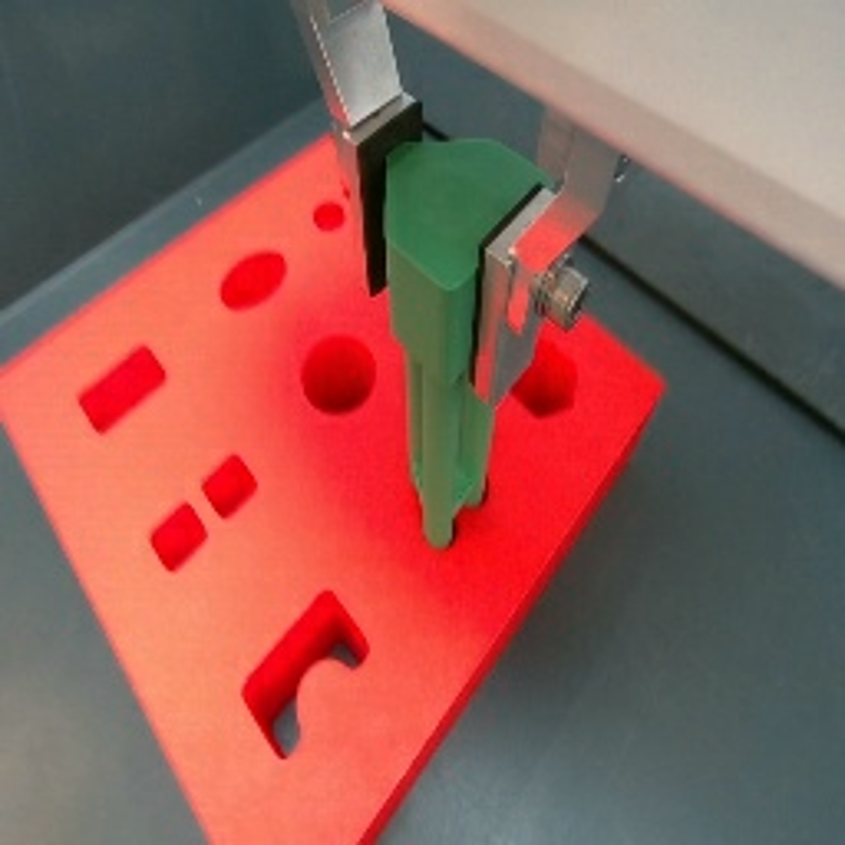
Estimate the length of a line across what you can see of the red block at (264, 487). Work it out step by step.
Physical span: about 23.8 cm
Endpoints: (46, 339), (500, 647)
Span in pixels = sqrt((500 - 46)^2 + (647 - 339)^2) = 549 px
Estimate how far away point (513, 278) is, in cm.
11.6
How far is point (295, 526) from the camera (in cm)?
20.8
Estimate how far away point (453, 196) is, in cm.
13.0
